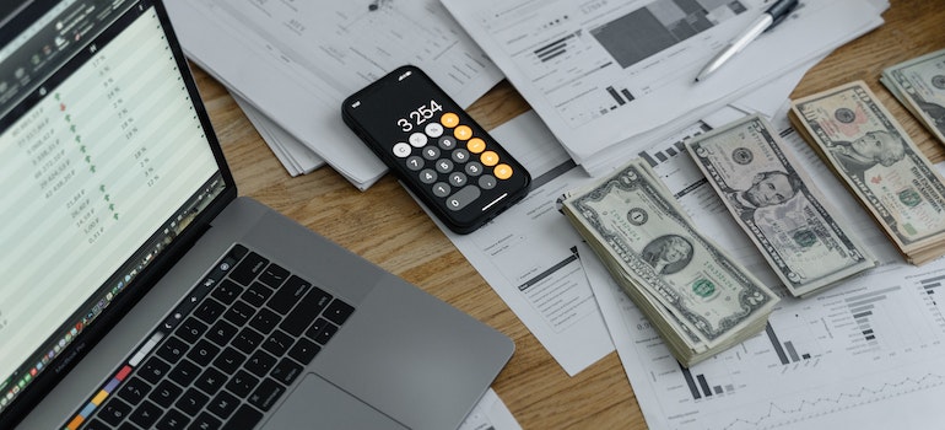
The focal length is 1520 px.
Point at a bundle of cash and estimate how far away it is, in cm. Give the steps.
Pixel: (668, 263)
Opposite edges: (592, 184), (744, 339)
Span in the image = sqrt((744 - 592)^2 + (339 - 184)^2) = 217 px
Actual span: about 15.3 cm
Distance from the camera = focal length * actual span / span in the image = 1520 * 15.3 / 217 = 107.2 cm
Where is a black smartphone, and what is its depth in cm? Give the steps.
Pixel: (435, 149)
Opposite edges: (366, 87), (506, 208)
Span in the image = sqrt((506 - 366)^2 + (208 - 87)^2) = 185 px
Actual span: about 13.7 cm
Distance from the camera = focal length * actual span / span in the image = 1520 * 13.7 / 185 = 112.6 cm
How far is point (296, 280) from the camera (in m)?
1.05
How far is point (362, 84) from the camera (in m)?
1.17
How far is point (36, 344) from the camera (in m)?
0.97
